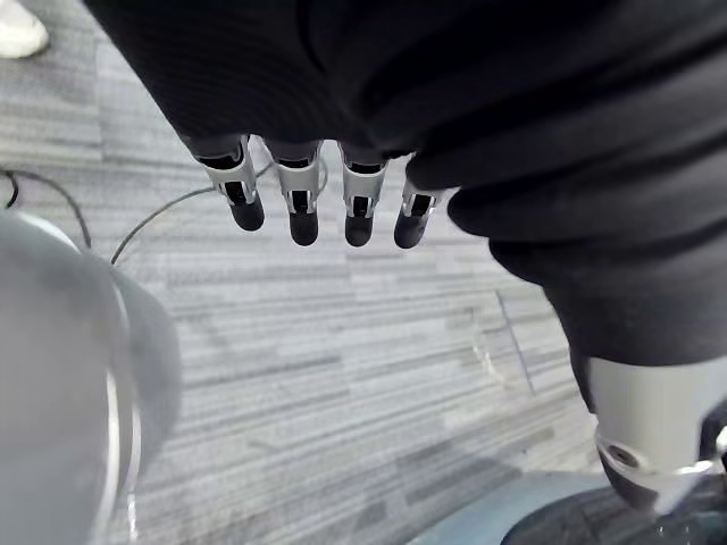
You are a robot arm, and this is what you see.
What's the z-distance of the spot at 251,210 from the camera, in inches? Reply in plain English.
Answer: The spot at 251,210 has a depth from the camera of 6.1 inches.
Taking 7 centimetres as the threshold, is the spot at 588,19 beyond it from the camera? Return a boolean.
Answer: False
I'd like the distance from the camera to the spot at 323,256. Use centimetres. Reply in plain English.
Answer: The spot at 323,256 is at a depth of 80.0 centimetres.
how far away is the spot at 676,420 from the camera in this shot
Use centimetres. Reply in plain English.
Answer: Looking through the camera, the spot at 676,420 is about 12.3 centimetres away.
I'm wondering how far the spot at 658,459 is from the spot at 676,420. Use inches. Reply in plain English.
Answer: As the crow flies, the spot at 676,420 to the spot at 658,459 is 1.1 inches.
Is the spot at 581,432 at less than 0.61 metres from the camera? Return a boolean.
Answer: False
